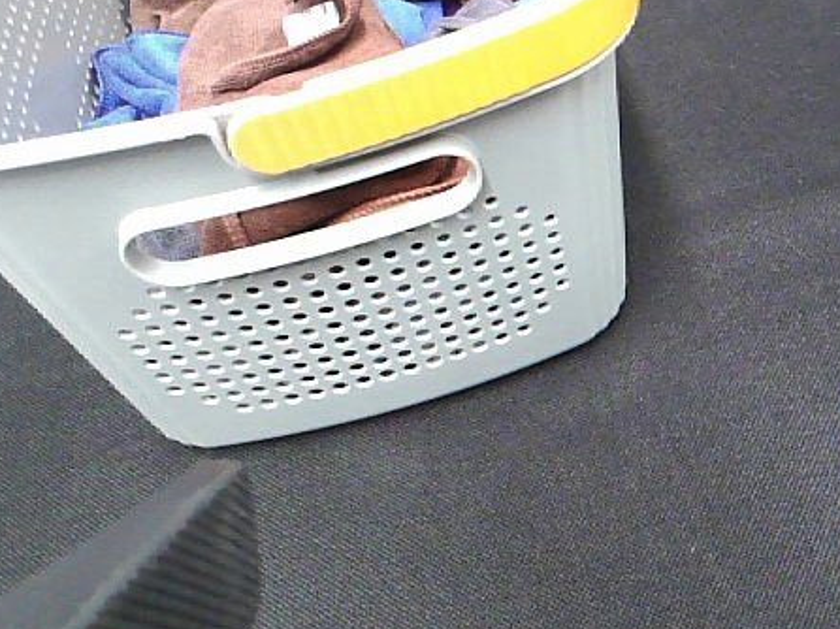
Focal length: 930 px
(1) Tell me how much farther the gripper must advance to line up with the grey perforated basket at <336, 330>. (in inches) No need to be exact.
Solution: 9 in.
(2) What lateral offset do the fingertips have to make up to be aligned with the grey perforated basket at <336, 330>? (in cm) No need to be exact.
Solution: Left 8 cm.
